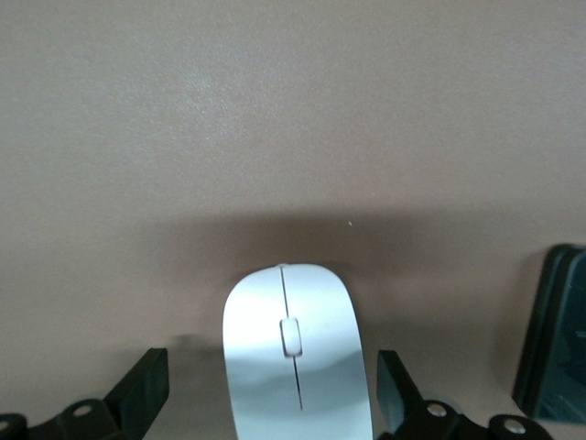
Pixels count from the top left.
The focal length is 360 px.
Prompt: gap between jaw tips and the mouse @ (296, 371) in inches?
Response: It measures 0.7in.

